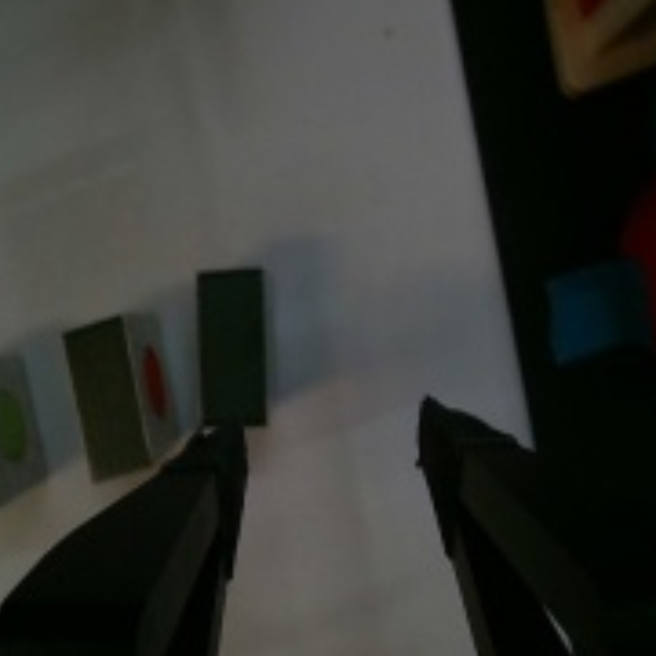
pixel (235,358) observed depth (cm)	18.0
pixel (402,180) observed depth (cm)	21.2
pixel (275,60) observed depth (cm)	21.1
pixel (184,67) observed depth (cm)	21.0
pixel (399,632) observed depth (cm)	21.5
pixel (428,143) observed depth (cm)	21.2
